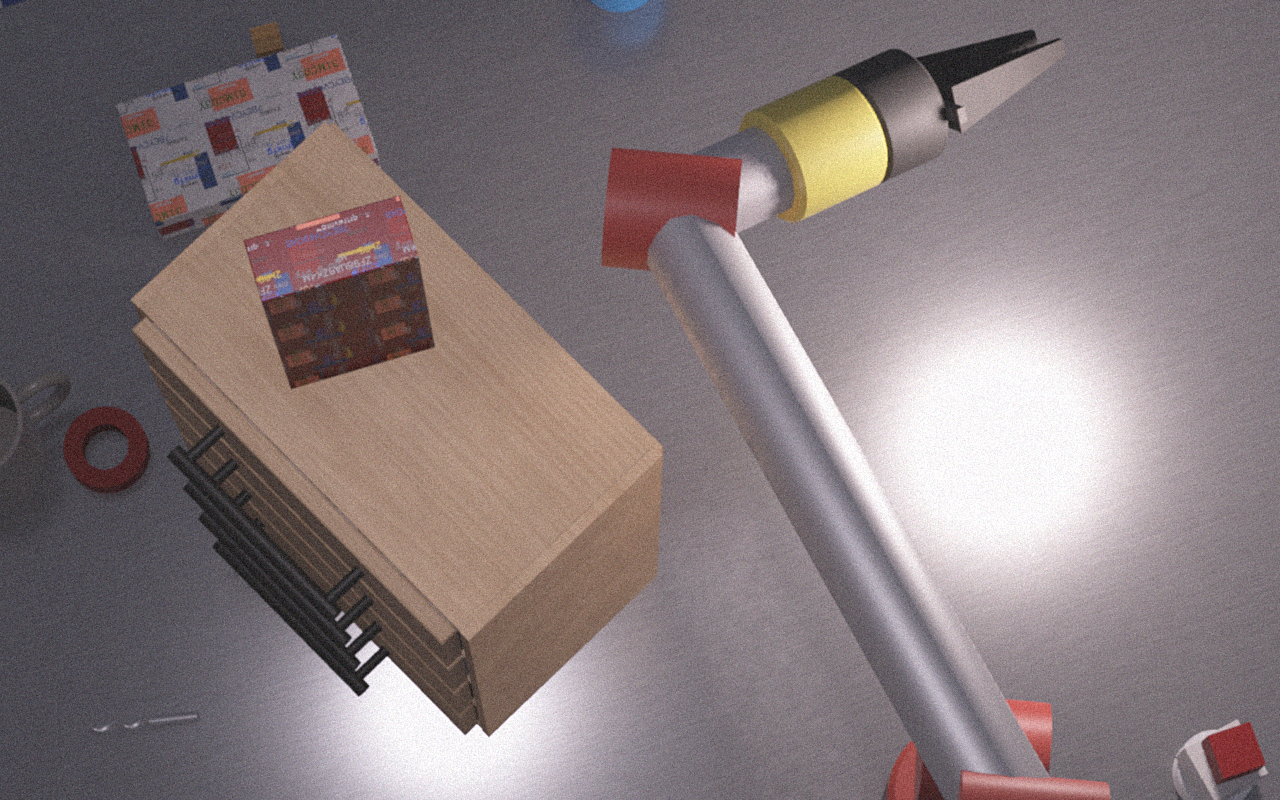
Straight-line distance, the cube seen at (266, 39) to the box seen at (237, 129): 0.08 meters.
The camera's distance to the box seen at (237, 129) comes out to 2.60 meters.
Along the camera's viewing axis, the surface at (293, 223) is 2.26 meters out.
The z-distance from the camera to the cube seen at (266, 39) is 2.64 meters.
